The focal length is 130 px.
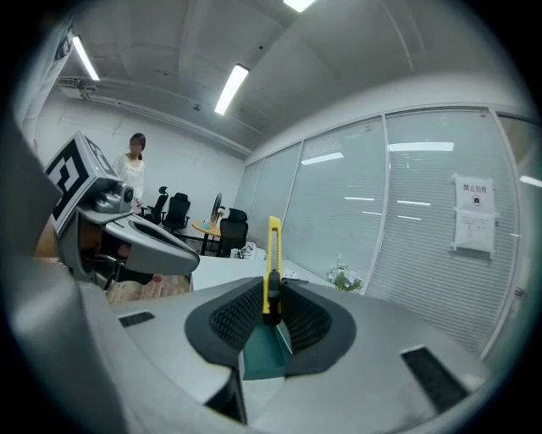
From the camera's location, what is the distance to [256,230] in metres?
2.272

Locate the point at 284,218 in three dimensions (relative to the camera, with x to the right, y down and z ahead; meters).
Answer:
(0.193, 0.053, 1.720)

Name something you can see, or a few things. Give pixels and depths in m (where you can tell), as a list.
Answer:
- yellow utility knife [274, 266]: 0.119 m
- box [262, 351]

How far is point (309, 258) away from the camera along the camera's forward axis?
4.069 ft

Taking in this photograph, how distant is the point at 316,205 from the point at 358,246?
609mm

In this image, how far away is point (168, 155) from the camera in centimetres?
269.1

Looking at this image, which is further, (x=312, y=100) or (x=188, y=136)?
(x=188, y=136)

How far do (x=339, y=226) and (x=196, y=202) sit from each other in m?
3.426

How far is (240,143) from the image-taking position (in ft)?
10.885

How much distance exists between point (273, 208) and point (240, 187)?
1.915 meters

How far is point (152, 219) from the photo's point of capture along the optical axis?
7.898 ft

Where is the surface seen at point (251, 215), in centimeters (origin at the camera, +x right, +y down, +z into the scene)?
(-36.7, 2.8, 256.0)

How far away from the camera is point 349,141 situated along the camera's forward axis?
1.130 meters

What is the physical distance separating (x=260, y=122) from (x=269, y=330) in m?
3.892

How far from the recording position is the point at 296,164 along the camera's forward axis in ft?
5.756

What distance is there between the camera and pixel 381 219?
0.785m

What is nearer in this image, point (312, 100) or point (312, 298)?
point (312, 298)

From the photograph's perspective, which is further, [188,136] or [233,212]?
[188,136]
